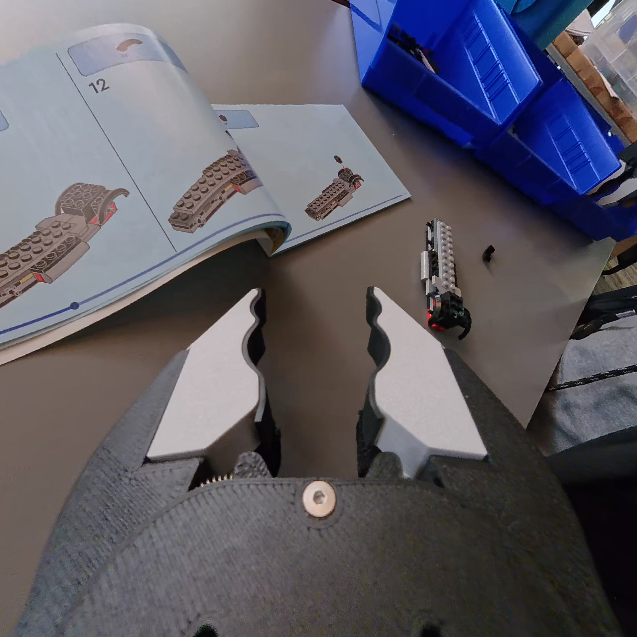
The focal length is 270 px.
**Question:** What distance is the point at [434, 184] from the camera at?
**Answer:** 327 mm

**Question:** The point at [463, 8] is how far from the camera?
**Answer:** 454 mm

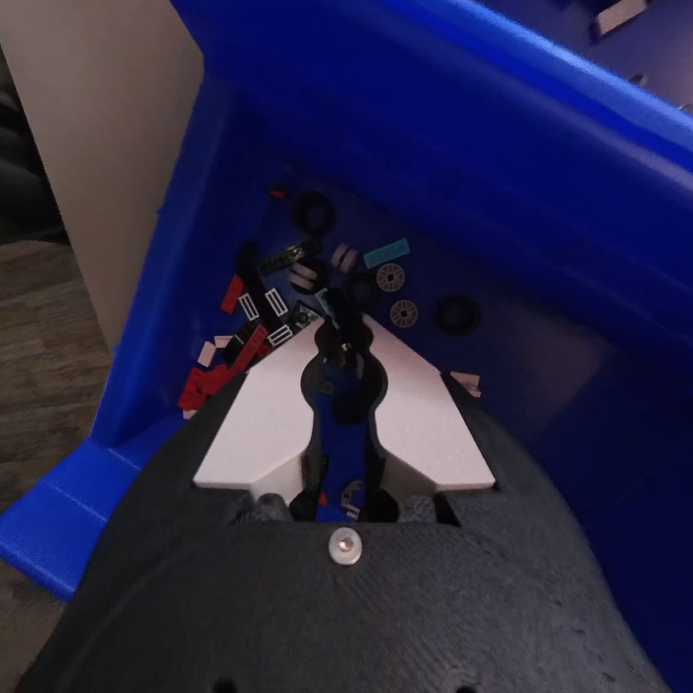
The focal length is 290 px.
**Question:** What distance is the point at [422, 504] from the camera at?
**Answer:** 60 mm

**Question:** The point at [537, 308] is how far from the camera?
**Answer:** 153 mm

